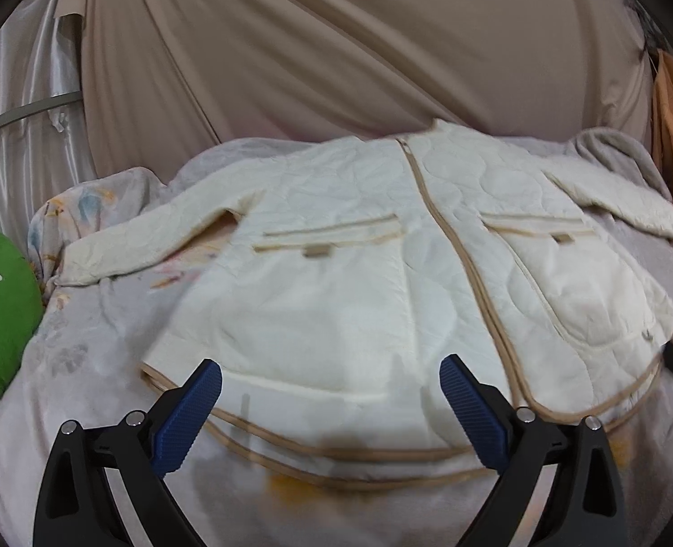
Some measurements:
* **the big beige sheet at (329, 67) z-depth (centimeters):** 45.2
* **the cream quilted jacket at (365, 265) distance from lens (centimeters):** 22.8
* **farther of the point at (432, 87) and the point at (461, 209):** point at (432, 87)
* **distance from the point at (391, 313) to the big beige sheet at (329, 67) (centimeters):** 52.2
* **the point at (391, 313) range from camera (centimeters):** 18.4
